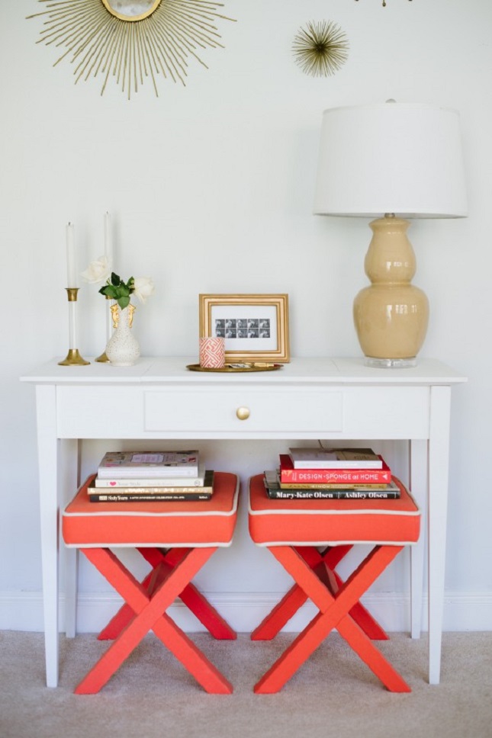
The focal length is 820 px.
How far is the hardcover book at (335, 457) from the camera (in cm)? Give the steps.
Edges: (290, 458), (381, 458)
Actual span ~ 23.8 cm
Span in pixels = 381 - 290 = 91 px
Depth = focal length * actual span / span in pixels = 820 * 23.8 / 91 = 214.5 cm
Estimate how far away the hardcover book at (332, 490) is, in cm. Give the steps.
Edges: (263, 484), (399, 490)
Actual span ~ 34.7 cm
Span in pixels = sqrt((399 - 263)**2 + (490 - 484)**2) = 136 px
Depth = focal length * actual span / span in pixels = 820 * 34.7 / 136 = 209.2 cm
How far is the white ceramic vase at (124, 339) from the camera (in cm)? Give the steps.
Edges: (116, 304), (116, 366)
Actual span ~ 16.5 cm
Span in pixels = 366 - 304 = 62 px
Depth = focal length * actual span / span in pixels = 820 * 16.5 / 62 = 218.2 cm
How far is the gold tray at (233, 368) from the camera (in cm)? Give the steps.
Edges: (186, 368), (280, 368)
Actual span ~ 24.8 cm
Span in pixels = 280 - 186 = 94 px
Depth = focal length * actual span / span in pixels = 820 * 24.8 / 94 = 216.3 cm
